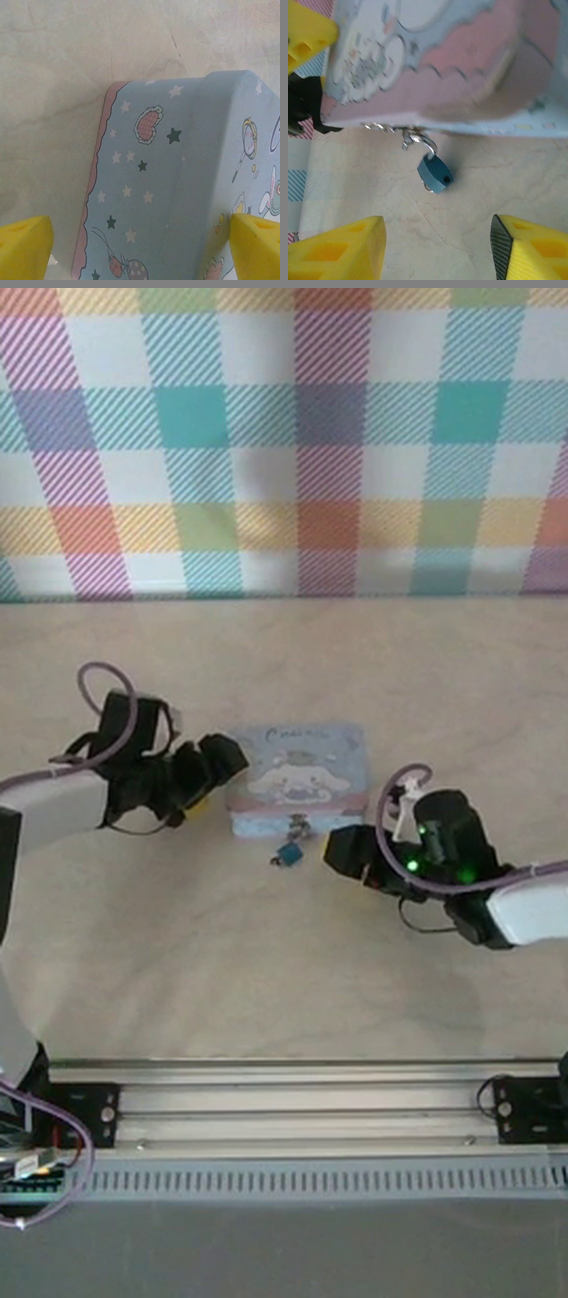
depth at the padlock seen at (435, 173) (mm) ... 148
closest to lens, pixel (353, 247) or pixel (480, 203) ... pixel (353, 247)
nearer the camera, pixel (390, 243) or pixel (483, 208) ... pixel (483, 208)
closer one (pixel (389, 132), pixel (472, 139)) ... pixel (472, 139)
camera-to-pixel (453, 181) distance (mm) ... 157
